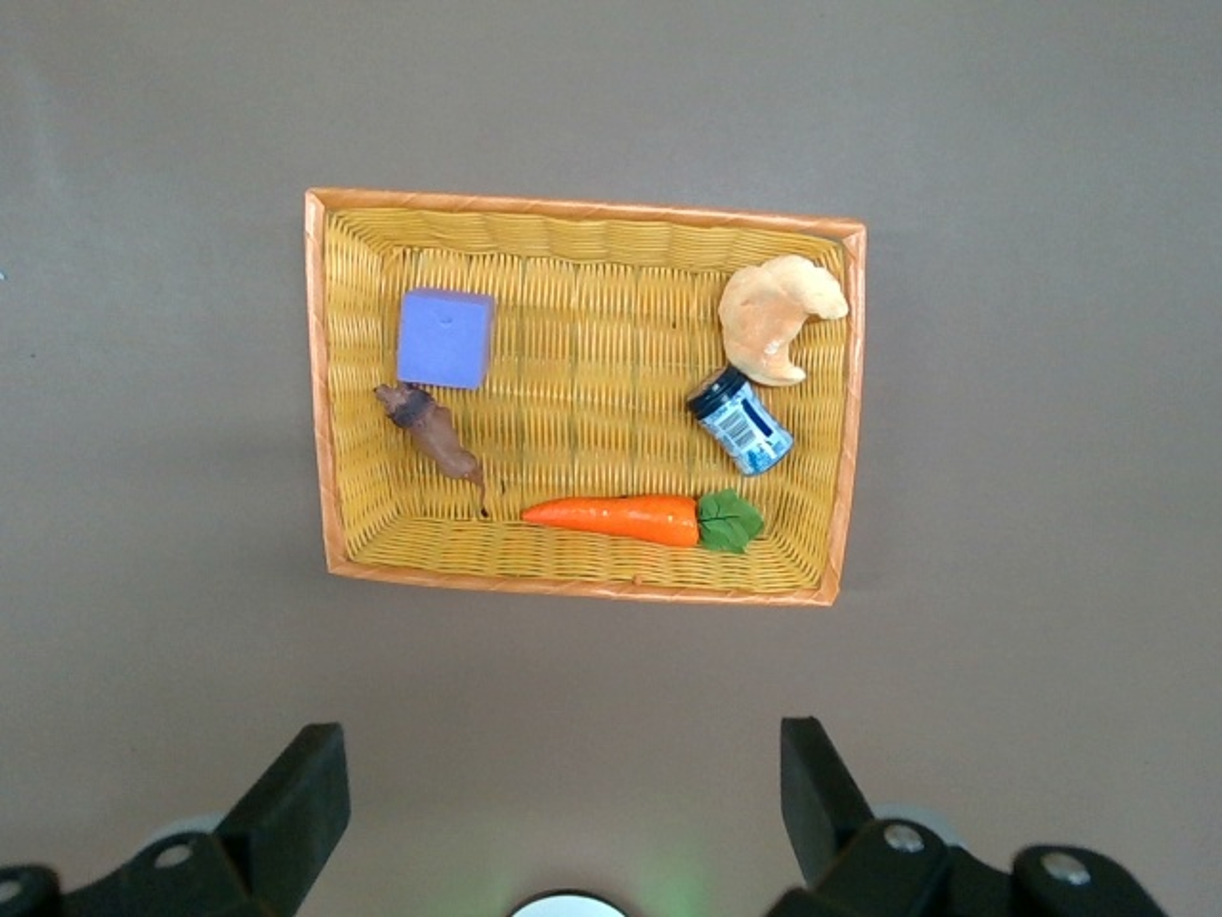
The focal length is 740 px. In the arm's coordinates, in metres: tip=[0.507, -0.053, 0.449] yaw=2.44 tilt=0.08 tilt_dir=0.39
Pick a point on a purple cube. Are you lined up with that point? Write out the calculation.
Purple cube: pixel (443, 323)
Where the gripper would land: (617, 433)
Gap right in the image ≈ -0.120 m
Gap up in the image ≈ 0.088 m
Image right, in the arm's axes = (cos(yaw), sin(yaw)) = (cos(2.44), sin(2.44)) = (-0.764, 0.645)
Image up, in the arm's axes = (-sin(yaw), cos(yaw)) = (-0.645, -0.764)
Move = gap right × image right + gap up × image up = -0.120 × (-0.764, 0.645) + 0.088 × (-0.645, -0.764) = (0.035, -0.145) m
Target = tip + move = (0.507, -0.053) + (0.035, -0.145) = (0.542, -0.198) m
Length of the move = √(0.035² + (-0.145)²) = 0.149 m
Lined up (within 0.02 m)? 0.149 ≥ 0.02, so no
